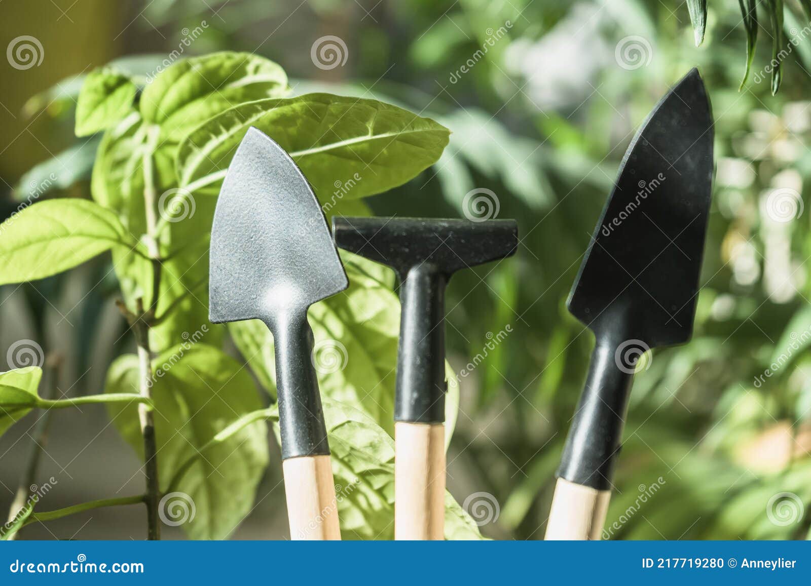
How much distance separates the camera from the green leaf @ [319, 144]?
I'd estimate 23.2 centimeters.
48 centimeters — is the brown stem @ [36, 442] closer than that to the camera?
Yes
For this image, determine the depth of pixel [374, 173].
Approximately 23.3 centimeters.
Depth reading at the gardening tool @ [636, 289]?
I'd say 20.3 centimeters.
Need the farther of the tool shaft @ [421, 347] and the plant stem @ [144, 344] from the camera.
Looks like the plant stem.
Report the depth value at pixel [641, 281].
20.2 centimeters from the camera.
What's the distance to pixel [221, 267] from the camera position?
21.3 centimeters, roughly.
